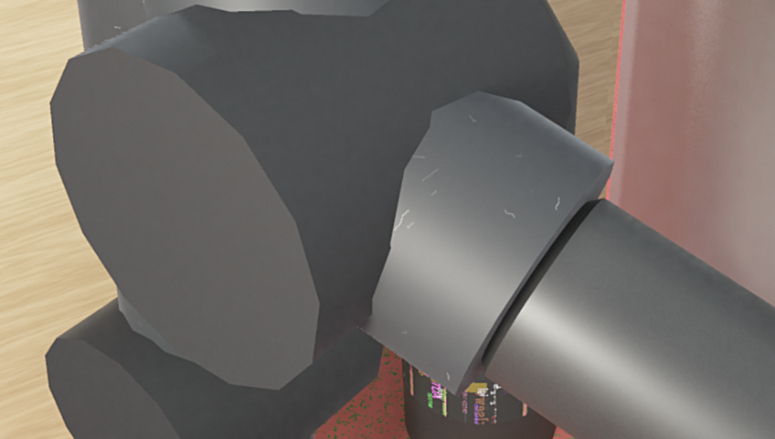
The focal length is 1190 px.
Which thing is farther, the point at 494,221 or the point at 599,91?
the point at 599,91

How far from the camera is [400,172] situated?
276 mm

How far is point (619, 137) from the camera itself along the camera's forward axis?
1.392m

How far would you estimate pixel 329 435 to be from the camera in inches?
26.74

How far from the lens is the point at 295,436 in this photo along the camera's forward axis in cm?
47.7

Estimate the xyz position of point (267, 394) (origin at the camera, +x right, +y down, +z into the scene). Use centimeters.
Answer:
(-4.6, 6.7, 45.4)

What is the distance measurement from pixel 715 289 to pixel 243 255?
111 millimetres

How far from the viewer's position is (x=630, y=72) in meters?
1.319

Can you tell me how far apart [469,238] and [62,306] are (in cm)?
37.1

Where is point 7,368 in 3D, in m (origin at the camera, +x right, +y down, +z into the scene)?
(-0.191, 0.075, 0.597)

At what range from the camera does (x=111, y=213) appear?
307mm

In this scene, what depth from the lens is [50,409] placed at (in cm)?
62.4

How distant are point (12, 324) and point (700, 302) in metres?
0.403

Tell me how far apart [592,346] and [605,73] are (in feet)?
1.471

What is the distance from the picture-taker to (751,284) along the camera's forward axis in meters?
1.005

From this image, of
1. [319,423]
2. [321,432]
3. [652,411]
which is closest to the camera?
[652,411]

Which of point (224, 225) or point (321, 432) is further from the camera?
point (321, 432)

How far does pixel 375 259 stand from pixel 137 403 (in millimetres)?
196

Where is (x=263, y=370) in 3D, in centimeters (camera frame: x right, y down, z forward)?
(-3.1, 3.8, 29.5)

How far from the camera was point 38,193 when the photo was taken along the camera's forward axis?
1.819 ft

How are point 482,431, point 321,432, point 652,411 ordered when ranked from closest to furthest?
1. point 652,411
2. point 482,431
3. point 321,432

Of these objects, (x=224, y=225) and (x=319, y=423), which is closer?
(x=224, y=225)
